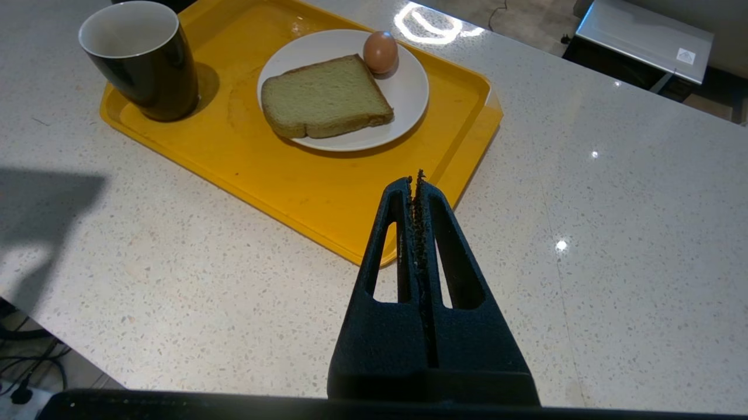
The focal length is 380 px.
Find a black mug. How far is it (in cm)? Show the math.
Position in the image: (131, 34)
Edge pixels: (112, 84), (183, 33)
Apparent span = √((183 − 112)² + (84 − 33)²) = 87 px
Actual span ≈ 8.8 cm
Distance from the camera = focal length × actual span / apparent span = 380 × 8.8 / 87 = 38.4 cm
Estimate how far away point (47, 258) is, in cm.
34.9
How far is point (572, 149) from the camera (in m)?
0.45
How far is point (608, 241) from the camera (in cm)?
39.1
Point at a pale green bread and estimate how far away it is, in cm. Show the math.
Position in the image: (323, 100)
Edge pixels: (265, 114), (377, 86)
Apparent span = √((377 − 265)² + (114 − 86)²) = 115 px
Actual span ≈ 13.4 cm
Distance from the camera = focal length × actual span / apparent span = 380 × 13.4 / 115 = 44.3 cm
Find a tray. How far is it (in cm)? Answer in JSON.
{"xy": [315, 187], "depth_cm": 40.0}
